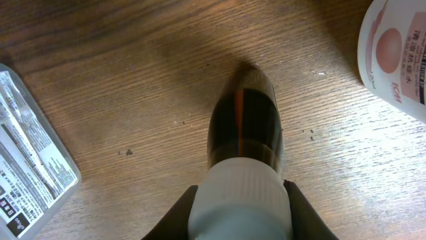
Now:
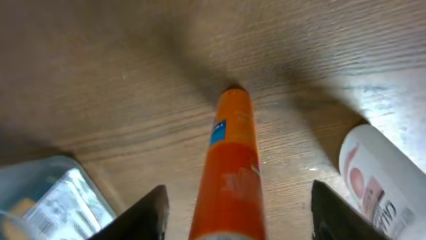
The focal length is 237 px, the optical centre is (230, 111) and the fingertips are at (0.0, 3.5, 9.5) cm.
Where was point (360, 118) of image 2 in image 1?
out of view
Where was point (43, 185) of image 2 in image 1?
out of view
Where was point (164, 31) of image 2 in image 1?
out of view
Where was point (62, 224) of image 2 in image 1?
out of view
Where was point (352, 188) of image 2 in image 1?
[379, 67]
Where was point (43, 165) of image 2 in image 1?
out of view
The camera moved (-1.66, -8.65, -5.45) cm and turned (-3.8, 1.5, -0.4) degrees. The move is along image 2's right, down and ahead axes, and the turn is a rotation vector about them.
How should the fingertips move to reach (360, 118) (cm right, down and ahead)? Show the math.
Same point in image 1: out of view, so can't triangulate
Depth by eye ≈ 18.6 cm
Right of the camera = (x − centre x) × depth ÷ focal length = (360 − 230) × 18.6 ÷ 237 = 10.2 cm
Down from the camera = (y − centre y) × depth ÷ focal length = (118 − 111) × 18.6 ÷ 237 = 0.5 cm
From the fingertips = (right, down, depth) − fingertips = (10.2, 0.5, 18.6) − (0.0, 3.5, 9.5) = (10.2, -3.0, 9.1) cm
Between the fingers? no
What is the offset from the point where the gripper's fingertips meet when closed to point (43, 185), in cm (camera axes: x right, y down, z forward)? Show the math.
Same point in image 1: out of view, so can't triangulate
Depth by eye ≈ 17.5 cm
Right of the camera ≈ -14.0 cm
Down from the camera ≈ 5.6 cm
From the fingertips = (right, down, depth) − fingertips = (-14.0, 5.6, 17.5) − (0.0, 3.5, 9.5) = (-14.0, 2.1, 8.0) cm
Between the fingers? no
